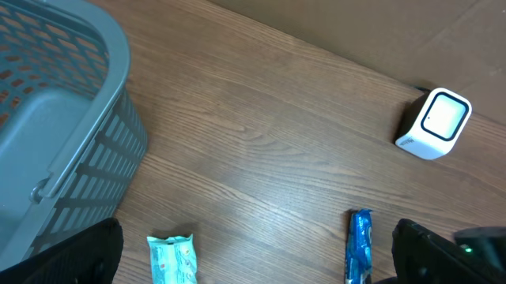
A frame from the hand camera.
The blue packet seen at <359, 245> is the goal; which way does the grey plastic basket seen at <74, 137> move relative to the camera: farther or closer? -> farther
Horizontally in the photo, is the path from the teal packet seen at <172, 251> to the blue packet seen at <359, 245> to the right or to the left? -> right
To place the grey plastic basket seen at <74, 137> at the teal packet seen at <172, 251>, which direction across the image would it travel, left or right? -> right
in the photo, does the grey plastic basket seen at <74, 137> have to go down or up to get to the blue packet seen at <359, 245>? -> down
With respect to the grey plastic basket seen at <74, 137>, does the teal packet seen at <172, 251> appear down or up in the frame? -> down
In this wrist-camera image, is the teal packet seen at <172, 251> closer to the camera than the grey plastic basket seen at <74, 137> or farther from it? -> farther
